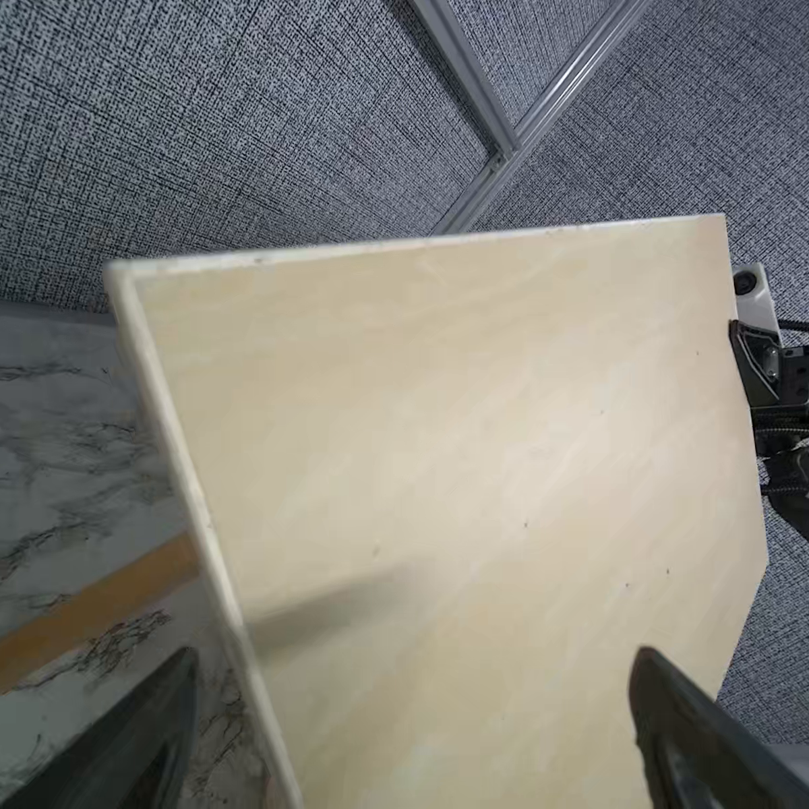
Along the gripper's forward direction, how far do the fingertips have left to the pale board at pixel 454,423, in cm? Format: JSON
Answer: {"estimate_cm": 5.5}
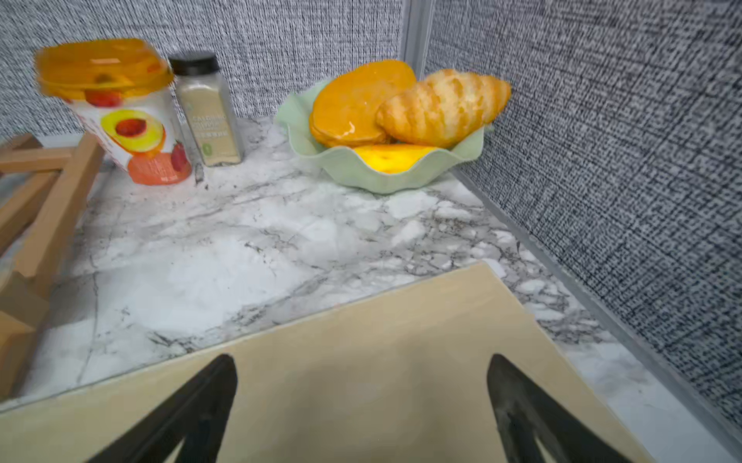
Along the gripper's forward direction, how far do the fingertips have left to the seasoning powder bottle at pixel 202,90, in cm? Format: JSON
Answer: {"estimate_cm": 22.8}
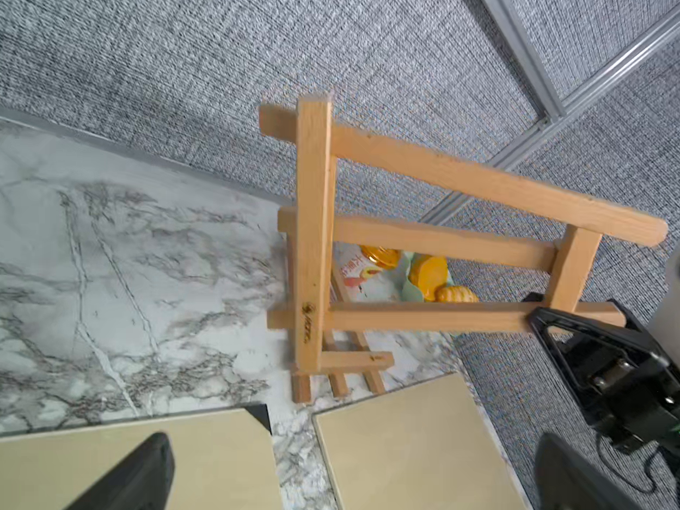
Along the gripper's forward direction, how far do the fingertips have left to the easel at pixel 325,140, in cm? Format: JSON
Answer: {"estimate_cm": 13.2}
